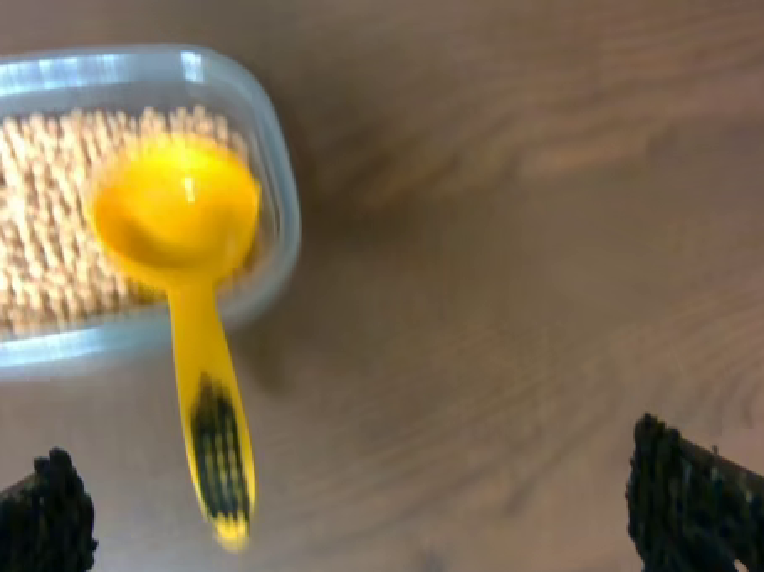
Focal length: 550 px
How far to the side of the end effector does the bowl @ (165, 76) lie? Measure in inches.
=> 3.0 inches to the left
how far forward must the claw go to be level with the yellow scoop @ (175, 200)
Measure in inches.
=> Approx. 6.1 inches
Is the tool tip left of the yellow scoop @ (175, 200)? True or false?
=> False
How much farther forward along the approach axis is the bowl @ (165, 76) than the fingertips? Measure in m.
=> Approx. 0.182 meters
